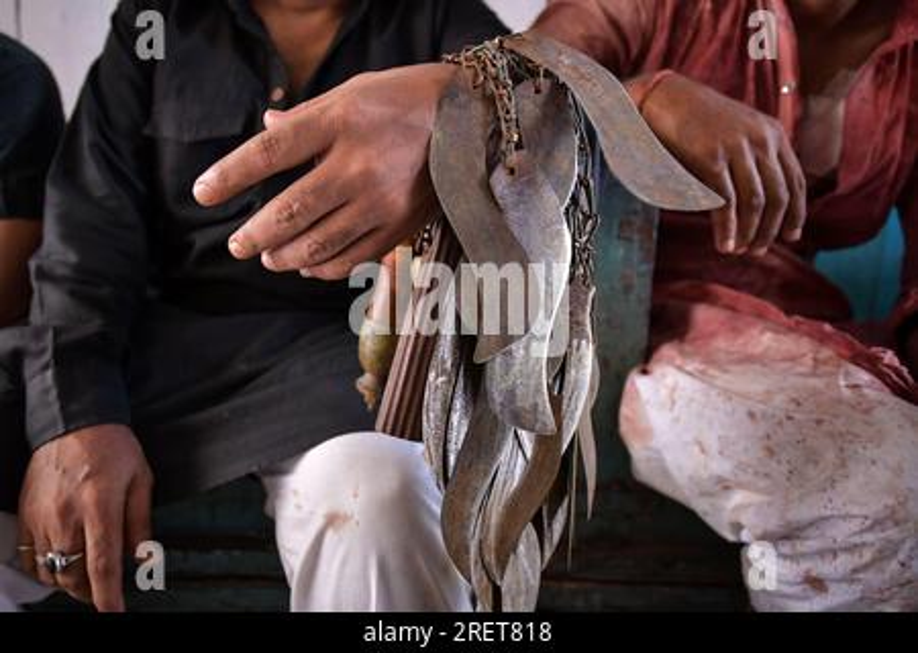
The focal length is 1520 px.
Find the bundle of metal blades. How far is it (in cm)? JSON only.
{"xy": [553, 358], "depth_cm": 109.0}
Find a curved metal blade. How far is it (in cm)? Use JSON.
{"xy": [553, 272], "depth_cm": 104.0}
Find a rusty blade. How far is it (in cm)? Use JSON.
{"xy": [472, 192], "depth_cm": 102.5}
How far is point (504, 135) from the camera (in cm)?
104.3
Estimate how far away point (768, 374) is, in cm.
132.0
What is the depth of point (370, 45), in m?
1.393
